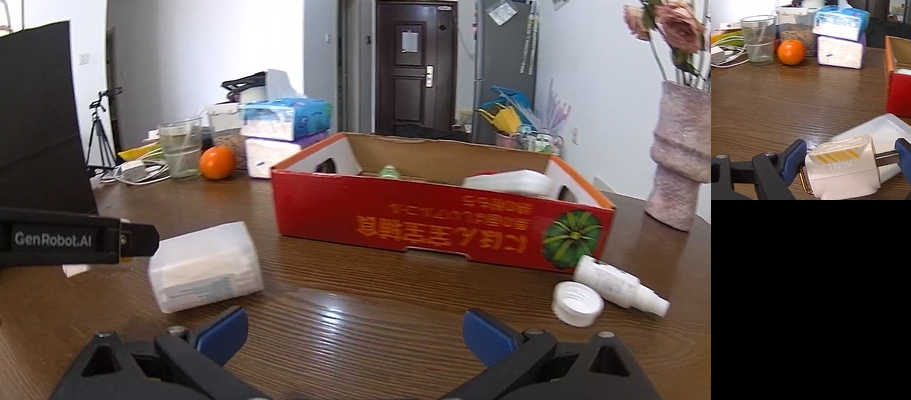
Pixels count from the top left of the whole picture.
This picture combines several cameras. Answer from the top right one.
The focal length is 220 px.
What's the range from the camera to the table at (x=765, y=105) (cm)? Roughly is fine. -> 35 cm.
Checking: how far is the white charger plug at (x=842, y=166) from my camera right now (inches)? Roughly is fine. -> 5 in.
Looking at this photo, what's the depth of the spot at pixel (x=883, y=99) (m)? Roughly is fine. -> 0.36 m.
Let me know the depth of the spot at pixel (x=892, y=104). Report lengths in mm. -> 303 mm.
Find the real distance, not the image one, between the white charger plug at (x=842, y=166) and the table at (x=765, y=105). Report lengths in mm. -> 251 mm.
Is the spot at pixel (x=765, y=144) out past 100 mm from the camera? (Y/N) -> Y.
